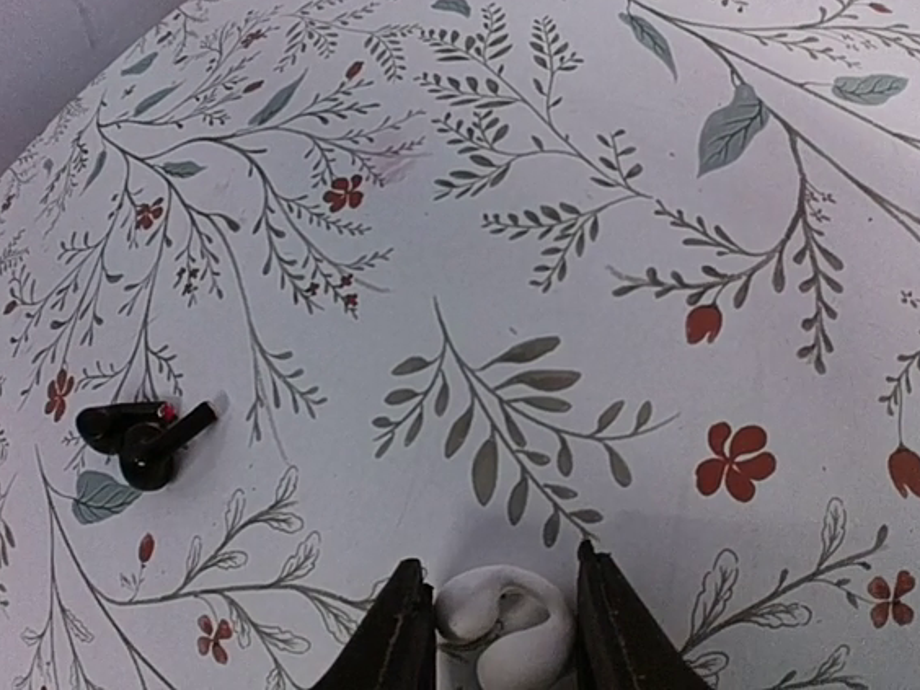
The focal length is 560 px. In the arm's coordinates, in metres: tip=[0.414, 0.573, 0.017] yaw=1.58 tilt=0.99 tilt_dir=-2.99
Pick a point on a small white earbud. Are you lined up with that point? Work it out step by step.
Small white earbud: pixel (498, 625)
Where the gripper would land if lowered straight down: (505, 580)
Offset right in the image ≈ -0.003 m
Offset up in the image ≈ -0.009 m
Image right, in the arm's axes = (cos(yaw), sin(yaw)) = (cos(1.58), sin(1.58)) = (-0.009, 1.000)
Image up, in the arm's axes = (-sin(yaw), cos(yaw)) = (-1.000, -0.009)
Move = offset right · image right + offset up · image up = -0.003 · (-0.009, 1.000) + (-0.009) · (-1.000, -0.009) = (0.009, -0.003) m
New position = tip + move = (0.414, 0.573) + (0.009, -0.003) = (0.423, 0.570) m
Distance to move = √(0.009² + (-0.003)²) = 0.009 m
Lined up (within 0.02 m)? 0.009 < 0.02, so yes
